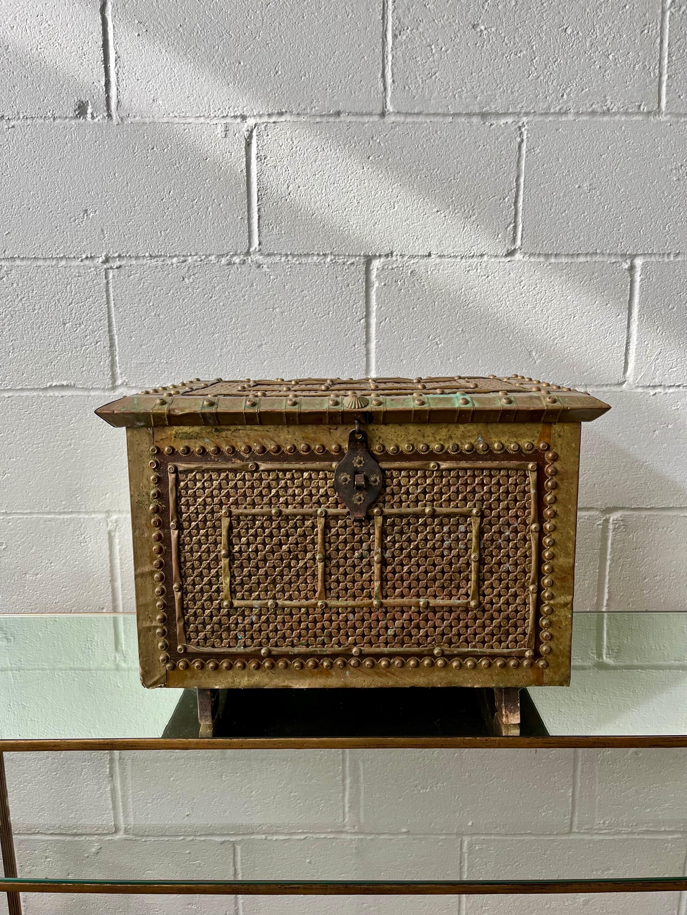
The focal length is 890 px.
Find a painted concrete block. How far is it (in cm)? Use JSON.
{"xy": [502, 320], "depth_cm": 129.3}
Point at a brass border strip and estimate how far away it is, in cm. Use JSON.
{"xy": [334, 463], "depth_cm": 96.4}
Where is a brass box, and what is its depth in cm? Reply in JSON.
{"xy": [364, 547], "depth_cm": 97.8}
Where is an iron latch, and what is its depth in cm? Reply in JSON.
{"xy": [357, 475], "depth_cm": 95.6}
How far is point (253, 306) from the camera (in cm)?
128.9
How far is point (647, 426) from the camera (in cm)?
131.6
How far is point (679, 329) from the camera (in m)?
1.293
